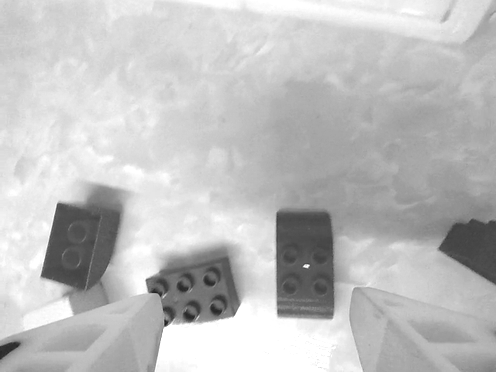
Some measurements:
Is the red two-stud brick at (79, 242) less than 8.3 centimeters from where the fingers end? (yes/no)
No.
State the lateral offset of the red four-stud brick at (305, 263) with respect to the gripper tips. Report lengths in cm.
2.8 centimeters right.
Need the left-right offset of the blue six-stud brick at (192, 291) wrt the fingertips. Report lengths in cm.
Roughly 3.5 centimeters left for the blue six-stud brick at (192, 291).
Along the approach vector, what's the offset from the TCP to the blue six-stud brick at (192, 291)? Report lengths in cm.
Roughly 6.3 centimeters.
